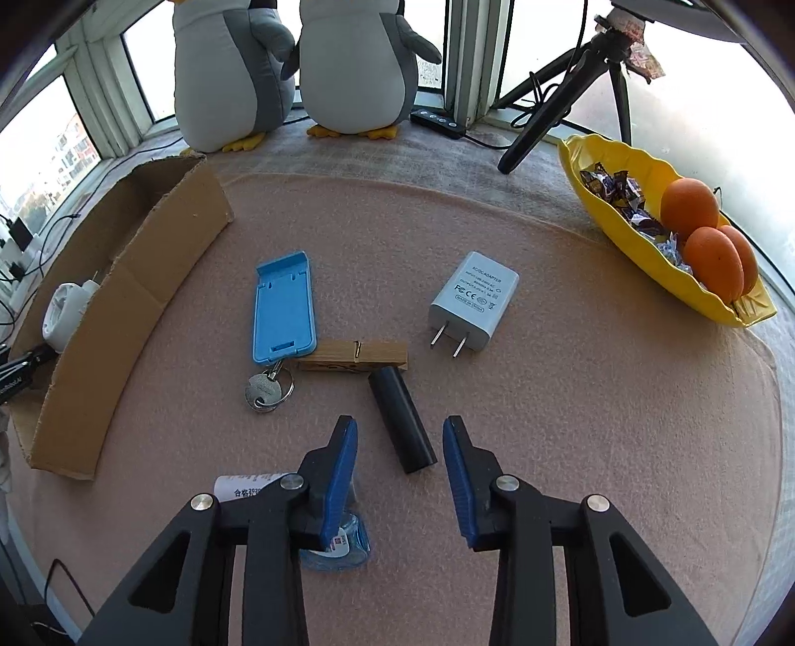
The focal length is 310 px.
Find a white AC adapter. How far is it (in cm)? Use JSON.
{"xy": [467, 310], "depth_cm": 15.2}
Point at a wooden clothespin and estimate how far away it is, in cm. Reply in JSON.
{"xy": [332, 355], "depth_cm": 15.5}
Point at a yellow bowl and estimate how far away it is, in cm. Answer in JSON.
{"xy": [578, 151], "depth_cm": 20.4}
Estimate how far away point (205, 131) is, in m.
0.255
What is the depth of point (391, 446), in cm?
14.7
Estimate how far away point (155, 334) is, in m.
0.175
